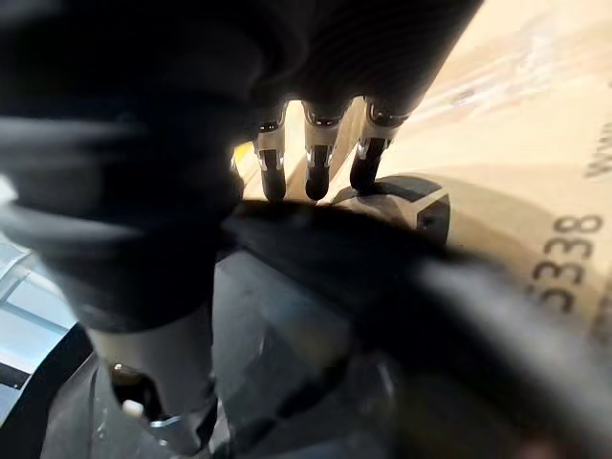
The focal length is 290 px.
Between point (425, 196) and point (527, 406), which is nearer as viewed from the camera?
point (527, 406)

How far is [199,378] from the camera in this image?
9.0cm

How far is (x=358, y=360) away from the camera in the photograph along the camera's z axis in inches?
4.39

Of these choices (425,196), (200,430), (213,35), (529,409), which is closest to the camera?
(213,35)

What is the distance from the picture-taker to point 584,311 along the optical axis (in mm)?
77

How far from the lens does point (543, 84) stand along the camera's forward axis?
0.443 feet

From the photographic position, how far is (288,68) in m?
0.063

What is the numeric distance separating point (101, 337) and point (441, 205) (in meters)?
0.133

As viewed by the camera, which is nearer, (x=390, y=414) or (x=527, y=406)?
(x=527, y=406)

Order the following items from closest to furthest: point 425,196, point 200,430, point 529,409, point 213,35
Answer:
point 213,35 < point 529,409 < point 200,430 < point 425,196

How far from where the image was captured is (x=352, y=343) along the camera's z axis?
4.50 inches

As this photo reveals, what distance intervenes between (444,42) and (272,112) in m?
0.048

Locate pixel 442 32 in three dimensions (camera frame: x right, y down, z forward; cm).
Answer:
(3.1, -4.5, 6.2)

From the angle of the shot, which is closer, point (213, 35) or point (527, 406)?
point (213, 35)

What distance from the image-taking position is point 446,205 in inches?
5.07

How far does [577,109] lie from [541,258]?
0.072m

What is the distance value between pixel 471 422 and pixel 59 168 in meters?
0.113

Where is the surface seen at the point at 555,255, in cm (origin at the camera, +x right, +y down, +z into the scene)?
(8.4, 0.5, 9.4)

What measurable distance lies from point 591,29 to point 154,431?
0.242 meters

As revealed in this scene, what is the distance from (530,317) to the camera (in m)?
0.081

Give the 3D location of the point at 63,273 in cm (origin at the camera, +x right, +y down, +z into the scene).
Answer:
(-4.8, 0.7, 5.9)

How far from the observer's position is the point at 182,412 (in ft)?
0.299

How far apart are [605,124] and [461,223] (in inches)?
2.47
